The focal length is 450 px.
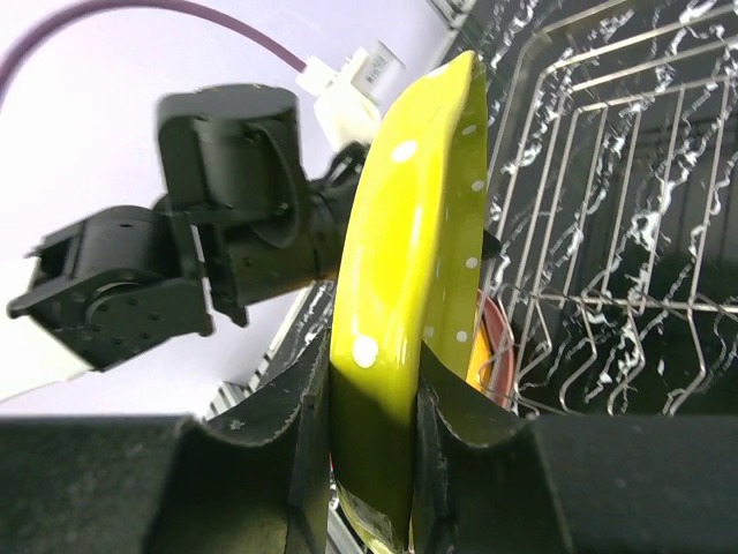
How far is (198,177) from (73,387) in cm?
57.1

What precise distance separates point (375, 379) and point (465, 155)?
4.30 inches

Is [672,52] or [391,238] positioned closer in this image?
[391,238]

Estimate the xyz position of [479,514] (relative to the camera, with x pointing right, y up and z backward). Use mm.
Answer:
(13, -28, -55)

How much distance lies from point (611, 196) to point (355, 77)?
0.264 m

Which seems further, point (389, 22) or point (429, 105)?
point (389, 22)

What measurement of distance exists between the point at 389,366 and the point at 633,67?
1.562ft

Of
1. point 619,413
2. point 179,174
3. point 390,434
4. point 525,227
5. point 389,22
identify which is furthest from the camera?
point 389,22

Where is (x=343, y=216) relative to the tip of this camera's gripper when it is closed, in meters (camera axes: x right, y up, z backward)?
(-0.016, 0.058, -0.119)

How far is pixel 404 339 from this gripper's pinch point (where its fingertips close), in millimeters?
50

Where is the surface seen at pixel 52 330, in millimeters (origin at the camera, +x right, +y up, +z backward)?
(-158, -24, -220)

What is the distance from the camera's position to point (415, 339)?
0.101 metres

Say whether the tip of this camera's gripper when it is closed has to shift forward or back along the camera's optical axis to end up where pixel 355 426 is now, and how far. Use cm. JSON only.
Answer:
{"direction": "back", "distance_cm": 4.4}

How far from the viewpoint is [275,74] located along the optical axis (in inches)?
24.97

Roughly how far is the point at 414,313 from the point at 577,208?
377mm

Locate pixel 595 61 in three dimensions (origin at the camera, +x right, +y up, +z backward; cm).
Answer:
(23.4, 23.2, -47.1)

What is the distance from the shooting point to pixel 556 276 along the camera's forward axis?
0.411 meters

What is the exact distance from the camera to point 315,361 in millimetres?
111

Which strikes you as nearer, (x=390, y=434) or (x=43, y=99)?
(x=390, y=434)

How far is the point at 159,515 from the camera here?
3.4cm

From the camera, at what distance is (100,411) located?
2.183ft

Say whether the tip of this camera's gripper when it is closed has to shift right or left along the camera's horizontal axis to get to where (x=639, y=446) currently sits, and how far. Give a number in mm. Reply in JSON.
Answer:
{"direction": "right", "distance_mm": 21}

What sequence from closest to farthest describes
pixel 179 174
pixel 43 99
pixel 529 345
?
pixel 179 174
pixel 529 345
pixel 43 99

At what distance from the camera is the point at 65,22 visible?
493 mm

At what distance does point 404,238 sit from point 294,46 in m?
0.633

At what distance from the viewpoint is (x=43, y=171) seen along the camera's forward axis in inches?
20.83

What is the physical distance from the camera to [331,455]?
0.366 ft
